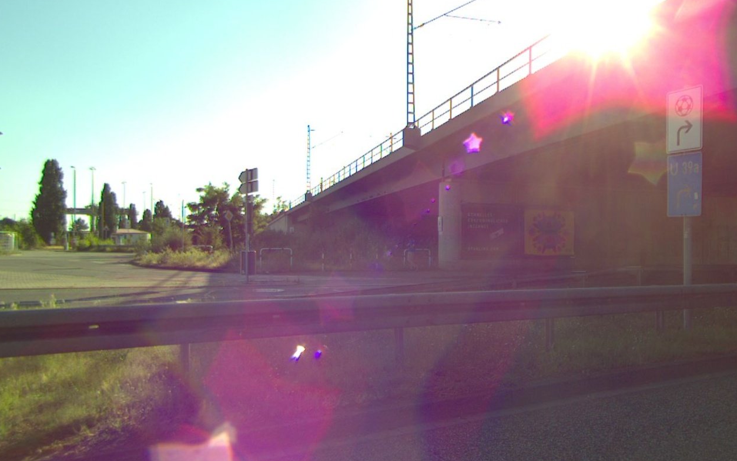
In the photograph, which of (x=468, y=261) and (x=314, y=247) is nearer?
(x=468, y=261)

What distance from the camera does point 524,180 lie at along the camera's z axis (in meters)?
32.3

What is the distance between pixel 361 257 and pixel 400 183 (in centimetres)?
1248

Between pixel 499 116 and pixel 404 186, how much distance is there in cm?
1818

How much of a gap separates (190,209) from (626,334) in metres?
51.7

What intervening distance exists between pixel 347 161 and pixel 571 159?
83.2 feet

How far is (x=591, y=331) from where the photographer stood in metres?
7.16

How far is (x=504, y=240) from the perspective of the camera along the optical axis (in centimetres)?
3136

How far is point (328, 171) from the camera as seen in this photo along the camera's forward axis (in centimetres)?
5830

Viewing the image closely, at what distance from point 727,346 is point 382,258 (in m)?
24.0

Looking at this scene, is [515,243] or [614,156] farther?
[515,243]

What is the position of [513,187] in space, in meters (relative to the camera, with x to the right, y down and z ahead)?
(8.11, -2.32, 31.79)

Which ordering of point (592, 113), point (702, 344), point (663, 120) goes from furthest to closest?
point (592, 113) → point (663, 120) → point (702, 344)

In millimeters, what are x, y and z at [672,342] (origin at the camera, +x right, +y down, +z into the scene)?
(3630, 1282, 6670)

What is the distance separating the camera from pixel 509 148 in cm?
2453

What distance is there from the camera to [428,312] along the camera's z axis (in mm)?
5407

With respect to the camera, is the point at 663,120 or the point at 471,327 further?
the point at 663,120

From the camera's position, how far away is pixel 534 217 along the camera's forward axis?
106 feet

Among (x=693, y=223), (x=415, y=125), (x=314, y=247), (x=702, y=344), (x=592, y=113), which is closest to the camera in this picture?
(x=702, y=344)

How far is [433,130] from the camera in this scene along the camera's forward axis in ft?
90.1

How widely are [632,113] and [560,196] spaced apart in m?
16.9

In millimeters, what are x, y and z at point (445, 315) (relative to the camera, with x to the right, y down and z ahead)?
(743, 781, 5497)

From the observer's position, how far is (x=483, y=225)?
3095 centimetres
